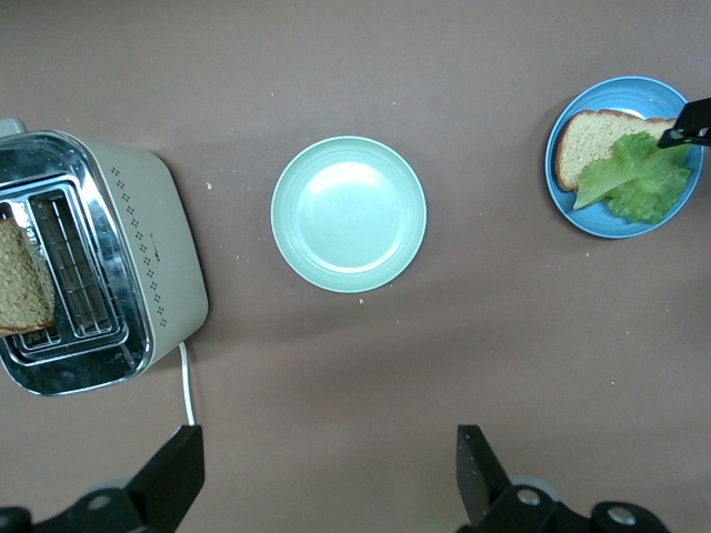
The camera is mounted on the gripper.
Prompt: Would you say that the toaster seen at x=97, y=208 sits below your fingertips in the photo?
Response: no

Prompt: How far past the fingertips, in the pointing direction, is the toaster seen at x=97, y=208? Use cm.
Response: 23.8 cm

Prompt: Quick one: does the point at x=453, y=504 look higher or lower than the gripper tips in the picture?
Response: lower

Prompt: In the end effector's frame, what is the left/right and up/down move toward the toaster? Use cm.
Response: left by 23.1 cm and up by 10.0 cm

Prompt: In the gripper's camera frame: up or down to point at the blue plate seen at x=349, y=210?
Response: up

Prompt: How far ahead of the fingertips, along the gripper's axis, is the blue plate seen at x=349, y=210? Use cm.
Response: 41.3 cm

